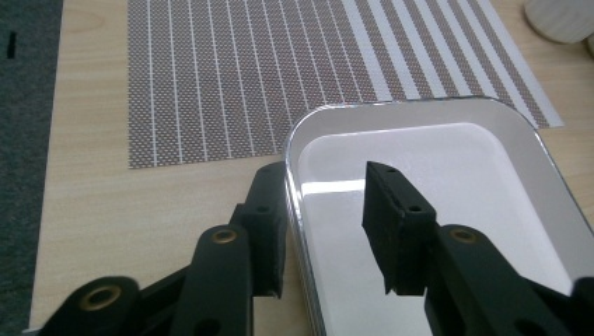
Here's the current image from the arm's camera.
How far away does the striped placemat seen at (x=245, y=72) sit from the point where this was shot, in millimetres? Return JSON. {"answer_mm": 192}
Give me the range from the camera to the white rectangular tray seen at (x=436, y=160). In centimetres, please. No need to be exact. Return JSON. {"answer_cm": 19}
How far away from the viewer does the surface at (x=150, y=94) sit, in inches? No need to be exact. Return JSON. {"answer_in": 7}
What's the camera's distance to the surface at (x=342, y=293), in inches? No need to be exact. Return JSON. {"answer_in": 6}
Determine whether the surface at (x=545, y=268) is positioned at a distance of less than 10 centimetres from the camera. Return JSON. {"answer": false}
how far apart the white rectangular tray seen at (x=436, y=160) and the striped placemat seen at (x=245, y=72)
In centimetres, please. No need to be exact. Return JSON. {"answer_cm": 13}
